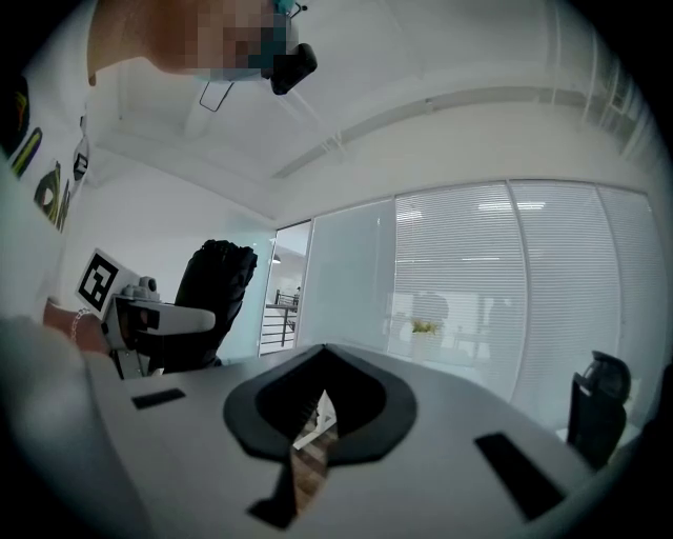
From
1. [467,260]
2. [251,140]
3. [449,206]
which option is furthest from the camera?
[251,140]

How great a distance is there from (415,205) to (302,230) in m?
1.627

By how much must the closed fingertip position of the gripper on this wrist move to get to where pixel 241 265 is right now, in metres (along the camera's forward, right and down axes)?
(0.082, -0.117, -0.055)

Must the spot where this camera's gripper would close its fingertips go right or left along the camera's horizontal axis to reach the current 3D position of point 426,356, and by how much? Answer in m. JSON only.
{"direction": "right", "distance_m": 0.744}

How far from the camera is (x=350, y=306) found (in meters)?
1.596

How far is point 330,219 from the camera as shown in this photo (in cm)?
202.2

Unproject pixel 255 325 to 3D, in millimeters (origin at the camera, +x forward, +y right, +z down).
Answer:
(2373, -1350, 961)

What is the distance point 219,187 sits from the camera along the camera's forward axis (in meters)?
2.127

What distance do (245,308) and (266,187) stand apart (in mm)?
2272

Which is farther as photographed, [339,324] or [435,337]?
[339,324]

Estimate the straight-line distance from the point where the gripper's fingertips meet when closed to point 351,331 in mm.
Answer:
1547

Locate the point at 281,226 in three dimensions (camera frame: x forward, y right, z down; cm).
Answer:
(261.0, -95.5, -70.3)

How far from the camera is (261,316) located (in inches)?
97.30

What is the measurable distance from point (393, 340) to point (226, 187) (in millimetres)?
3239

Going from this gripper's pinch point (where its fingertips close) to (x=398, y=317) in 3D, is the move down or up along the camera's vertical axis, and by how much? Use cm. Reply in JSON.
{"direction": "down", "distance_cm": 38.6}

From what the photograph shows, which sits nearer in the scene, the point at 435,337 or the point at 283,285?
the point at 435,337

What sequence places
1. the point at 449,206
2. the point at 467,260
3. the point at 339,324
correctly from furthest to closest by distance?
1. the point at 339,324
2. the point at 449,206
3. the point at 467,260

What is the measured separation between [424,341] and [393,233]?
103.1 centimetres

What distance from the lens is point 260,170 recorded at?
2.551 meters

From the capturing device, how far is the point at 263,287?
8.311 feet

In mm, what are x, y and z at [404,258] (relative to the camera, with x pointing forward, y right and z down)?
(1402, 625, -85)

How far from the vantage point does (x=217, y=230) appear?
2.042 metres

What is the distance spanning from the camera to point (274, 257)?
2748 mm

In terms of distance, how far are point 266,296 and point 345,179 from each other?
7.222ft

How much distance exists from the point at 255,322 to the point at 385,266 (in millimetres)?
2215

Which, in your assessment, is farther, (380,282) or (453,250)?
(380,282)

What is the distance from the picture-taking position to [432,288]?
1208 mm
